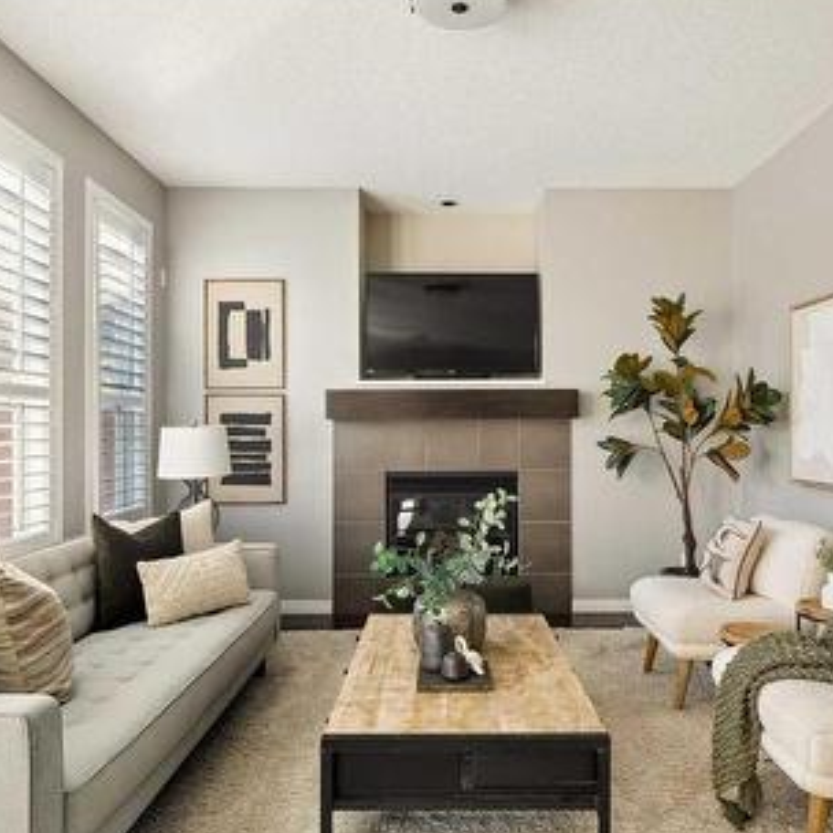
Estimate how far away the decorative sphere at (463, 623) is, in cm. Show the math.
Opposite edges: (468, 589), (478, 651)
True span: about 22.0 cm
Span in the image = sqrt((478 - 468)^2 + (651 - 589)^2) = 63 px
Focal length: about 760 px
Distance = focal length * true span / span in the image = 760 * 22.0 / 63 = 265.4 cm
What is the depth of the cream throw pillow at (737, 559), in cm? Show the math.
Opposite edges: (754, 518), (730, 599)
True span: about 39.0 cm
Span in the image = sqrt((754 - 730)^2 + (599 - 518)^2) = 84 px
Distance = focal length * true span / span in the image = 760 * 39.0 / 84 = 352.9 cm
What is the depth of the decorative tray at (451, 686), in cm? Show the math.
Opposite edges: (416, 680), (495, 680)
True span: about 24.8 cm
Span in the image = 495 - 416 = 79 px
Distance = focal length * true span / span in the image = 760 * 24.8 / 79 = 238.6 cm
